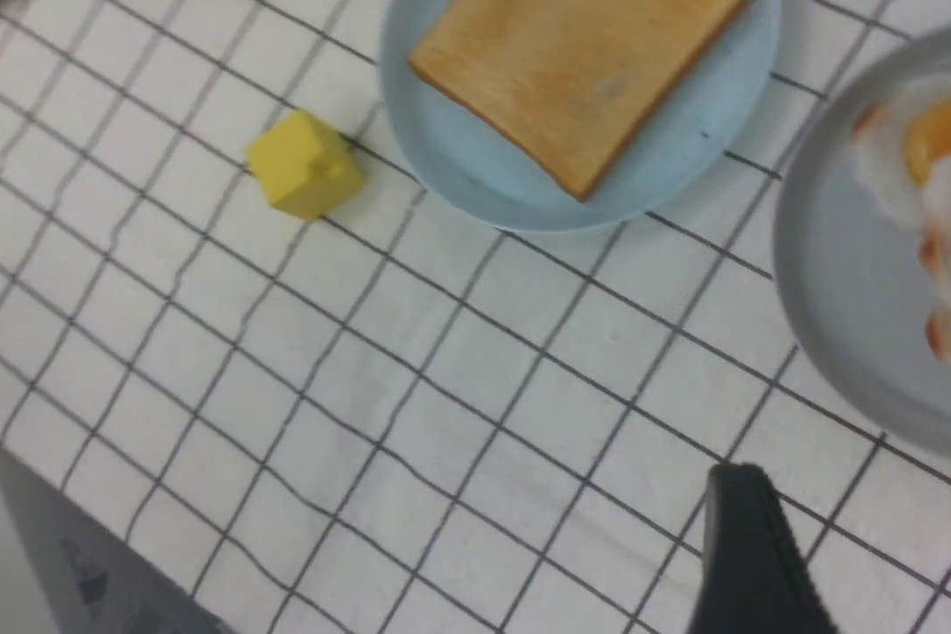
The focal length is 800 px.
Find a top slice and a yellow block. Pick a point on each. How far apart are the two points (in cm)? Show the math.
Top slice: pixel (560, 69), depth ≈ 36.7 cm
Yellow block: pixel (302, 165), depth ≈ 37.4 cm
Offset across the image ≈ 12.8 cm
Depth offset = 37.4 − 36.7 = 0.7 cm
Distance = √(offset across the image² + depth offset²) = √(12.8² + 0.7²) = 12.8 cm
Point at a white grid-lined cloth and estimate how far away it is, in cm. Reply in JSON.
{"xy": [388, 410], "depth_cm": 38.5}
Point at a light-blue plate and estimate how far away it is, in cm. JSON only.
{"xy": [470, 165], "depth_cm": 38.8}
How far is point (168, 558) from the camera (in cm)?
40.7
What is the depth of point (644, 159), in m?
0.367
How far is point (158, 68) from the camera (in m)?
0.443
